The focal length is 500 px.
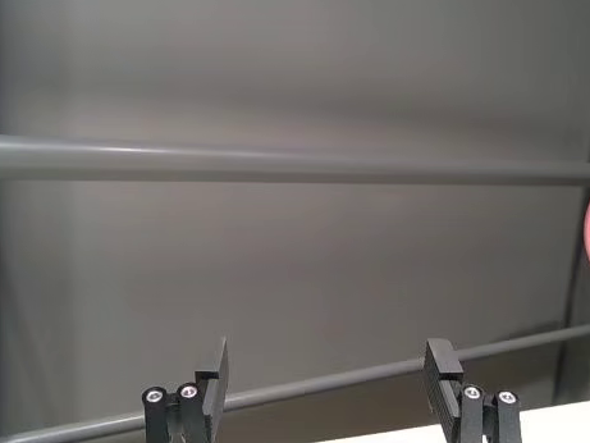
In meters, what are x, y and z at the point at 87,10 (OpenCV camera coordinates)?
(-0.291, -0.296, 0.701)

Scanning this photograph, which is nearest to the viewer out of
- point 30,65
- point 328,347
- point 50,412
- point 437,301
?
point 30,65

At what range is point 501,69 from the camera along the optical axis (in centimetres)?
103.3

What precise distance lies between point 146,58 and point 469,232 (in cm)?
73.7

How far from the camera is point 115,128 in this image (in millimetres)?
744

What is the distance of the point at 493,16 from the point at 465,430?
1.048 metres

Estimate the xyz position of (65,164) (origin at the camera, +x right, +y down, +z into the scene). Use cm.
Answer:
(-24.5, -6.1, 53.6)

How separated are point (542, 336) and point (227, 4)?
87.4 centimetres

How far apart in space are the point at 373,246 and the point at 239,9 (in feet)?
1.614

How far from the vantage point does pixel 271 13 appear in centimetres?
80.4

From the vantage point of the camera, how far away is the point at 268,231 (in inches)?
34.59

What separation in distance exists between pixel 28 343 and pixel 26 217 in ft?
0.645

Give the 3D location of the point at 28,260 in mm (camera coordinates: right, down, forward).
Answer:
(-392, 58, 740)

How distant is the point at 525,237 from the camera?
1156mm

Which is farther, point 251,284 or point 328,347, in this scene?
point 328,347

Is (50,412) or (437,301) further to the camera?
(437,301)

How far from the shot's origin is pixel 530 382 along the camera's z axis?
49.82 inches

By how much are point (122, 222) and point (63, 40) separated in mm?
271

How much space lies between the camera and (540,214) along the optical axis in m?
1.161

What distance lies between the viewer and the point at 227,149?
632 mm

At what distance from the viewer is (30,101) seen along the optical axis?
69.9 centimetres

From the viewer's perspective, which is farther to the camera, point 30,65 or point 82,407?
point 82,407

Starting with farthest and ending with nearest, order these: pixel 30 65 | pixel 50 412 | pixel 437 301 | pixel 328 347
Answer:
1. pixel 437 301
2. pixel 328 347
3. pixel 50 412
4. pixel 30 65
